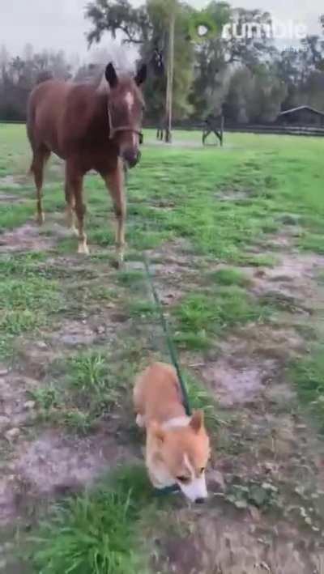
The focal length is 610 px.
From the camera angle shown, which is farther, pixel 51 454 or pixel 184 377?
pixel 184 377

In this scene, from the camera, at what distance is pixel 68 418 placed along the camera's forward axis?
2.28 metres

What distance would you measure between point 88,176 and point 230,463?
616 centimetres

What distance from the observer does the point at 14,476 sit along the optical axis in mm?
1969

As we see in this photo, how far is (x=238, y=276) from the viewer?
387cm

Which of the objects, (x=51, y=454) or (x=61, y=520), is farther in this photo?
(x=51, y=454)

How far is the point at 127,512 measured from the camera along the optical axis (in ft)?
5.83

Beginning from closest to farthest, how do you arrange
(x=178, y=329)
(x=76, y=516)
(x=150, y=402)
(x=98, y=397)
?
(x=76, y=516) → (x=150, y=402) → (x=98, y=397) → (x=178, y=329)

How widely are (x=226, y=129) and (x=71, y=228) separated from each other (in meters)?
12.6

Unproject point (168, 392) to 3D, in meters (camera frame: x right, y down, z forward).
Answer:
(0.02, 0.35, 2.07)

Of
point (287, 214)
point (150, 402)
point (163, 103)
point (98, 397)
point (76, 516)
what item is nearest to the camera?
point (76, 516)

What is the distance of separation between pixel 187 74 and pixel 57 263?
42.2 ft

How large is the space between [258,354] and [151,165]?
7.02m

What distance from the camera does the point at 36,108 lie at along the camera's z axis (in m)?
5.19

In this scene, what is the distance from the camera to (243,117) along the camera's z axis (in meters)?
16.1

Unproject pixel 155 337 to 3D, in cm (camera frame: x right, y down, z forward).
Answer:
(-3, 24, 299)

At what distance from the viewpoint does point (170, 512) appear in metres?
1.80

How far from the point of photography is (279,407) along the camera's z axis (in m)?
2.42

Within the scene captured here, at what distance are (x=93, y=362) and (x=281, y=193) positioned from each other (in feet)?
16.1

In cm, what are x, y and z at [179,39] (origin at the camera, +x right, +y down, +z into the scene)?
(42, -602, 1491)

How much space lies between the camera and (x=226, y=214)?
224 inches

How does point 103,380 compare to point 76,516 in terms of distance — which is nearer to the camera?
point 76,516

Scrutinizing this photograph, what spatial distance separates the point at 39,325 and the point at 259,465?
1.47 m
